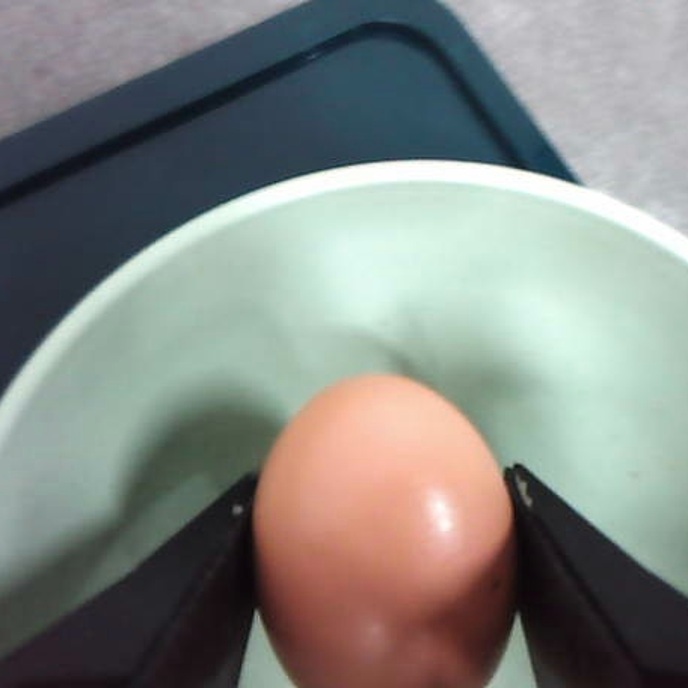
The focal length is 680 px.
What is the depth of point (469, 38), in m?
0.186
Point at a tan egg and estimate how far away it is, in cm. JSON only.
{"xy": [383, 513], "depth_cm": 9.5}
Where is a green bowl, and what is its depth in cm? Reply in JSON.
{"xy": [616, 362], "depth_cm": 13.5}
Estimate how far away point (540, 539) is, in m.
0.099
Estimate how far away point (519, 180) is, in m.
0.117
